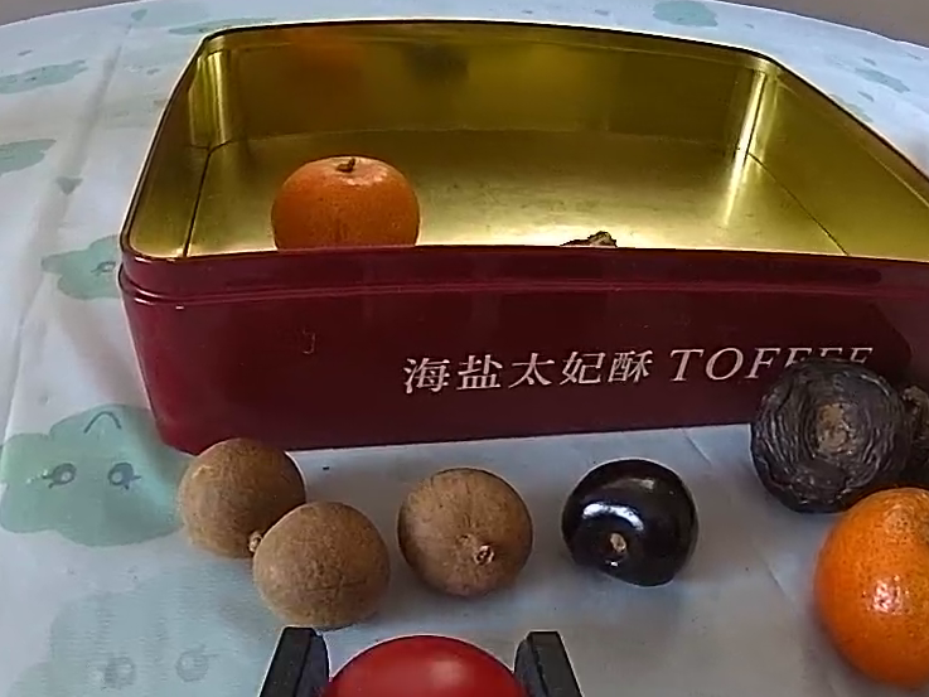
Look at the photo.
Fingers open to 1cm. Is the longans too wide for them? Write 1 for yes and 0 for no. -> 1
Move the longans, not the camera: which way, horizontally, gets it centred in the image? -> right
